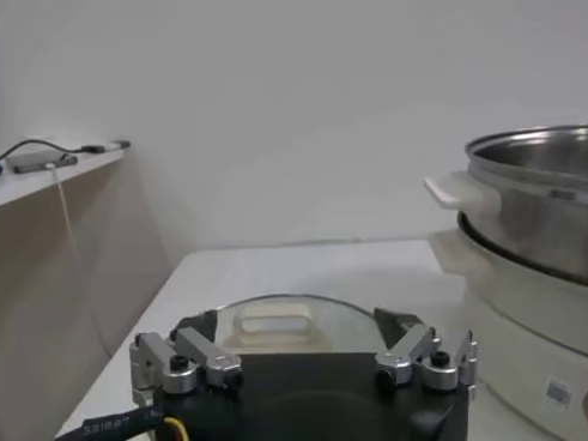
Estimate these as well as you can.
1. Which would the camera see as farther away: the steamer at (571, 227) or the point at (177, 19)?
point at (177, 19)
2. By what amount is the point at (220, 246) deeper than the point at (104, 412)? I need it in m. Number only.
0.384
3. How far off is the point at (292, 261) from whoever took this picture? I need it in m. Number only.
0.685
